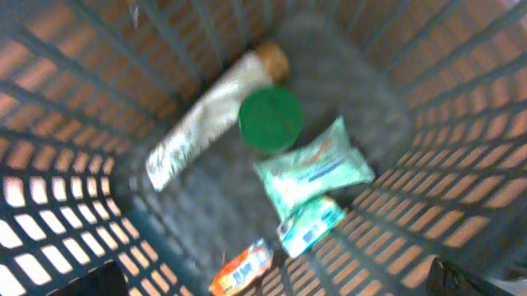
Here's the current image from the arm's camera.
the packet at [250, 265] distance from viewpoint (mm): 334
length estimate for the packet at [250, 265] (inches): 3.2
